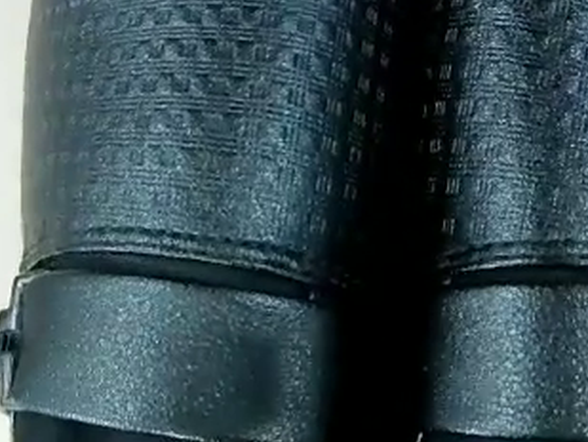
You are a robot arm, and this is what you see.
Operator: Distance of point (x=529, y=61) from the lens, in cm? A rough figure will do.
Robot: 9 centimetres.
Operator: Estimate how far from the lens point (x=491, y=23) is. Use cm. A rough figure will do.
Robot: 10 centimetres.
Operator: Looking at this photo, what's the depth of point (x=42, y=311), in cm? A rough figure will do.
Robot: 10 centimetres.
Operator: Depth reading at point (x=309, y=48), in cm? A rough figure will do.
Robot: 10 centimetres.
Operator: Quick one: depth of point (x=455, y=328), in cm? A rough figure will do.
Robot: 10 centimetres.
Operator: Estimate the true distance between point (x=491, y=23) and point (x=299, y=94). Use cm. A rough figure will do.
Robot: 3 centimetres.
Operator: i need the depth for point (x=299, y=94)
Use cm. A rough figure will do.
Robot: 10 centimetres.
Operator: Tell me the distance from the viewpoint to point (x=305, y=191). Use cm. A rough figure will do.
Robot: 10 centimetres.
